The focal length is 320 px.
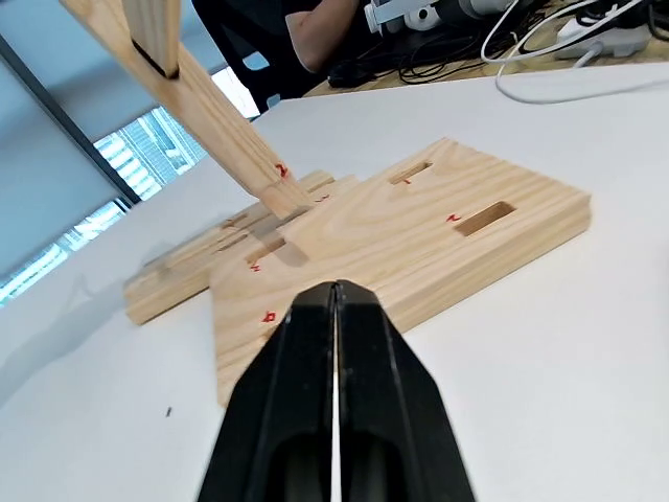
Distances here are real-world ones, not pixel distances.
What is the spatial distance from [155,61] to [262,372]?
8.87 inches

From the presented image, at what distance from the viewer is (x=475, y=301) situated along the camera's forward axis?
184mm

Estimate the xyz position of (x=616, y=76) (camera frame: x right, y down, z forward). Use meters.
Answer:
(0.261, -0.179, 0.289)

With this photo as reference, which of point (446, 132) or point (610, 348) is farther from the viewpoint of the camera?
point (446, 132)

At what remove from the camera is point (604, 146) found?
0.765 feet

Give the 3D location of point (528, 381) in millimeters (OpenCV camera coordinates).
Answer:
(90, 52, 147)

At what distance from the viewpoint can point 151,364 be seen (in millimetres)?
258

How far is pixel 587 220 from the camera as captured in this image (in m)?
0.188

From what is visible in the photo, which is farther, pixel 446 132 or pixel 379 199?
pixel 446 132

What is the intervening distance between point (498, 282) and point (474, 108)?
248 mm

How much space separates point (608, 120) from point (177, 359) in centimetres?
39.2

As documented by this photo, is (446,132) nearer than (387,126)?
Yes

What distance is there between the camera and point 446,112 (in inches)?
14.30

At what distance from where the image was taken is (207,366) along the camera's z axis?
0.760 feet

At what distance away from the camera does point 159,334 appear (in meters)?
0.283

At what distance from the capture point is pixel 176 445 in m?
0.196

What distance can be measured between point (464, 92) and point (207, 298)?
1.223ft
